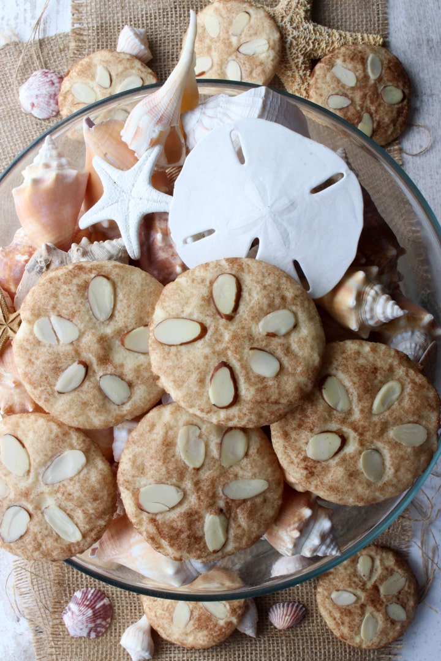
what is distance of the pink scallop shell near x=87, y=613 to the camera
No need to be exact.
23 in
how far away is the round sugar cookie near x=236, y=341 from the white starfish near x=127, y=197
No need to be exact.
4 in
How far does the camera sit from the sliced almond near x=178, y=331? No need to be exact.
16 in
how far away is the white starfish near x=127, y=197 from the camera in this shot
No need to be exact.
17 in
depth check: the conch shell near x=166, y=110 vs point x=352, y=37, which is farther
point x=352, y=37
